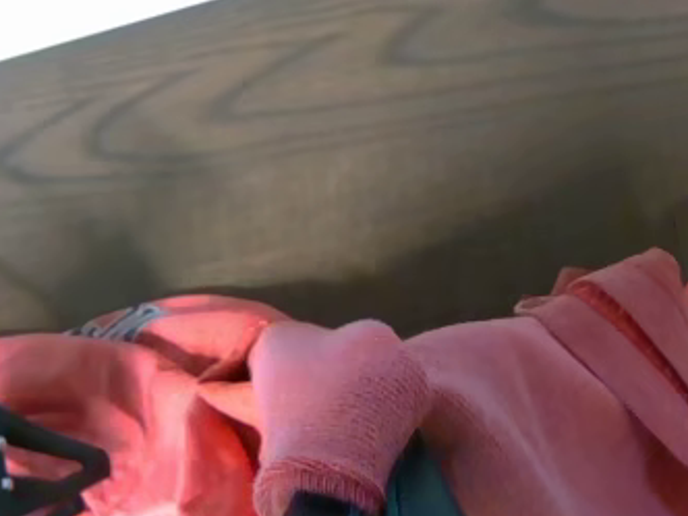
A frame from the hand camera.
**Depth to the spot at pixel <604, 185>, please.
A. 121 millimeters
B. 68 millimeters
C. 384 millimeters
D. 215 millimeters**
C

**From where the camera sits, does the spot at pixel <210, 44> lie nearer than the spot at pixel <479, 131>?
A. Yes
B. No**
B

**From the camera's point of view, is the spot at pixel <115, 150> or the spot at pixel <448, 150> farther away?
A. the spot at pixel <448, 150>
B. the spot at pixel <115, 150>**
B

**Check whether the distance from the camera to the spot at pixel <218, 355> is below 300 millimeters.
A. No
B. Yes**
A

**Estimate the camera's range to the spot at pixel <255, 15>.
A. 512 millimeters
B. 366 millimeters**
A

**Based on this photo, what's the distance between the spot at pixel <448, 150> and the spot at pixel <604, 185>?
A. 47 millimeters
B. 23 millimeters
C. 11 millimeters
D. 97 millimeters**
D

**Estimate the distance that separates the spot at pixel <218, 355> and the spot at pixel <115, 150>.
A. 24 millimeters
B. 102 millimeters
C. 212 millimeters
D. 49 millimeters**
C

